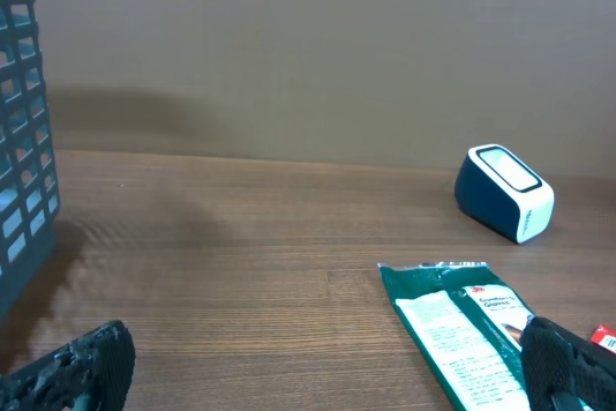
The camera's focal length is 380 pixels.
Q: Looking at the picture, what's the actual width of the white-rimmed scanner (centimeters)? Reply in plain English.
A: It measures about 13 centimeters.
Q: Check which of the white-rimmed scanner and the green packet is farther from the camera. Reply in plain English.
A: The white-rimmed scanner is more distant.
